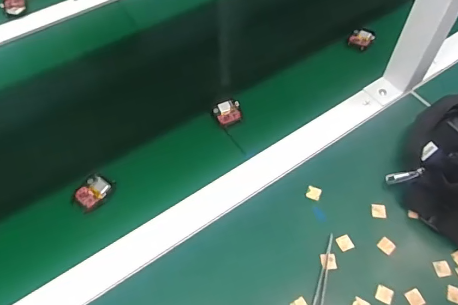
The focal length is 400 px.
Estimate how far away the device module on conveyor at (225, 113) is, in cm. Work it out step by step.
Edge pixels: (213, 117), (240, 107)
Physical span ≈ 3.9 cm
Span in the image = √((240 − 213)² + (117 − 107)²) = 29 px
Distance from the camera = focal length × physical span ÷ span in the image = 400 × 3.9 ÷ 29 = 53.8 cm
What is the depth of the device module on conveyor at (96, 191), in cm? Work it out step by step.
Edge pixels: (107, 179), (79, 207)
Physical span ≈ 4.8 cm
Span in the image = √((107 − 79)² + (207 − 179)²) = 40 px
Distance from the camera = focal length × physical span ÷ span in the image = 400 × 4.8 ÷ 40 = 48.0 cm
